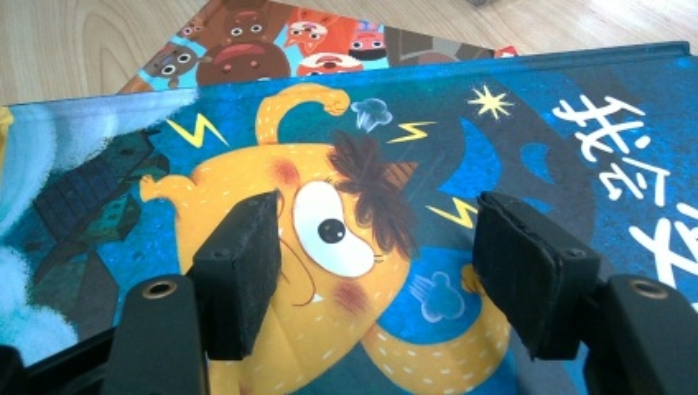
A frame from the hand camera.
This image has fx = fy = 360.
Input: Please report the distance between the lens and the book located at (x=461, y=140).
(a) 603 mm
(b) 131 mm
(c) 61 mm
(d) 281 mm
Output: b
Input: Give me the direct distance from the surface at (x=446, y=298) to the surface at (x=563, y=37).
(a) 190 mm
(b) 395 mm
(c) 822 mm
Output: a
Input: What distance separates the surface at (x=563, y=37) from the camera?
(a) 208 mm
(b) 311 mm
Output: a
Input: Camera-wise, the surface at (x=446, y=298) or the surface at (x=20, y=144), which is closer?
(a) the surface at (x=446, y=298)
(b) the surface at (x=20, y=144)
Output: a
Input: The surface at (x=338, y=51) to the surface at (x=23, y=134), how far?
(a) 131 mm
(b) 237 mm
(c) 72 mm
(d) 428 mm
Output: a
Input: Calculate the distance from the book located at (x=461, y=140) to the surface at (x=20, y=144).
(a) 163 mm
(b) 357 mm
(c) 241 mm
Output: a
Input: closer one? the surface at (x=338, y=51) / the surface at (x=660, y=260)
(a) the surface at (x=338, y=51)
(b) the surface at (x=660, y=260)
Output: b
